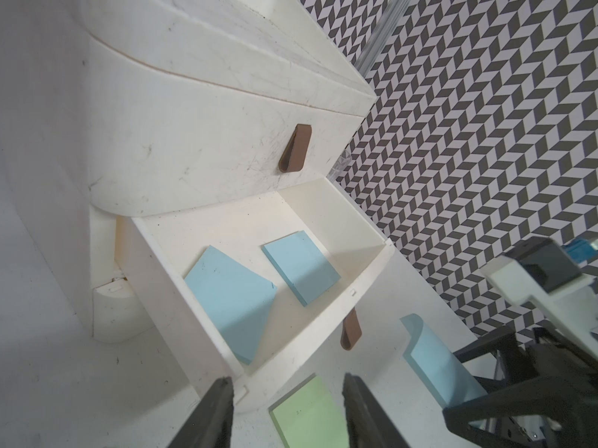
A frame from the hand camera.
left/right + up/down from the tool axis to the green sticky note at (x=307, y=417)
The move is 0.037 metres to the right and 0.203 metres down.

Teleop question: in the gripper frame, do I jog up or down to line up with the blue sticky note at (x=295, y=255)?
In the gripper's frame, the vertical direction toward the blue sticky note at (x=295, y=255) is down.

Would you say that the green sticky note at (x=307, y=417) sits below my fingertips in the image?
Yes.

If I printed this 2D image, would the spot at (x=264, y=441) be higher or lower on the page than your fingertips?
In the 2D image, the spot at (x=264, y=441) appears lower than the fingertips.

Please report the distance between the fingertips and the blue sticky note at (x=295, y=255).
Distance is 0.193 metres.

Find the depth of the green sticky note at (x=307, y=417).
0.275 metres, roughly.

